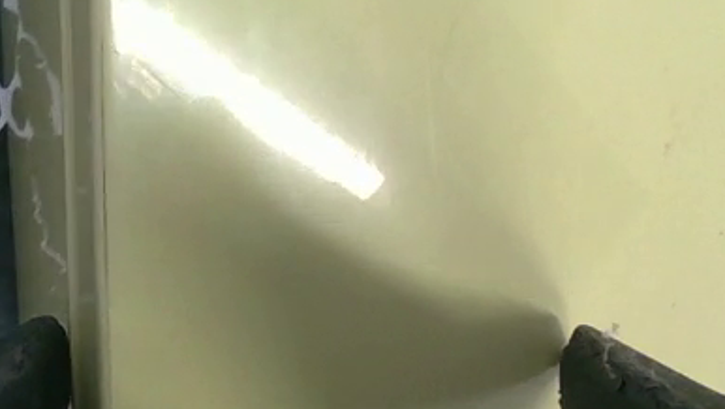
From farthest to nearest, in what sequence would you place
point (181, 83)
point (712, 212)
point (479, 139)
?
point (712, 212) → point (479, 139) → point (181, 83)

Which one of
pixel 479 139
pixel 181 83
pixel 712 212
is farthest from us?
pixel 712 212

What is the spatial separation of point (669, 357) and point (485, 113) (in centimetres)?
6.8

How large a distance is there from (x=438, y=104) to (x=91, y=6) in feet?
0.18

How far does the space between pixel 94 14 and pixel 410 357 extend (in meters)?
0.07

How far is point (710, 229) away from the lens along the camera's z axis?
0.17 m

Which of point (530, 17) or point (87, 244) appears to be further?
point (530, 17)

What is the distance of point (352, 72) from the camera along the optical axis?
0.13 meters

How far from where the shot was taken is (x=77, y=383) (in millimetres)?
133

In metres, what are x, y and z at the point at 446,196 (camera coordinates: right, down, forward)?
(0.014, -0.001, 0.137)

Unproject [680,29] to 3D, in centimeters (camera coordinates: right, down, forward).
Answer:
(5.9, -3.2, 15.5)

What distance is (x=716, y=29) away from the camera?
0.520 feet

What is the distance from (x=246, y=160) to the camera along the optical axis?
0.12m

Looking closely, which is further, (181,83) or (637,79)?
(637,79)

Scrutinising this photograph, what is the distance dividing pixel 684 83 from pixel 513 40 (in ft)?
0.13

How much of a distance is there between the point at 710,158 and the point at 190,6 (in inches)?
4.16

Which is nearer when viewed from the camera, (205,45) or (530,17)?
(205,45)

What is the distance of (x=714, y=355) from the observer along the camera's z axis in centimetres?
17.1

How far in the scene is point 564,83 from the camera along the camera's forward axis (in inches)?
5.70

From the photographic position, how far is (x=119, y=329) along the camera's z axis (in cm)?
11.8

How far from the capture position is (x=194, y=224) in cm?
12.0

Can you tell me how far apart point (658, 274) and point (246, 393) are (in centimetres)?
8.5

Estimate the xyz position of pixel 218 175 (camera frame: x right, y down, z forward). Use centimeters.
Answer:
(-2.1, -0.4, 12.1)
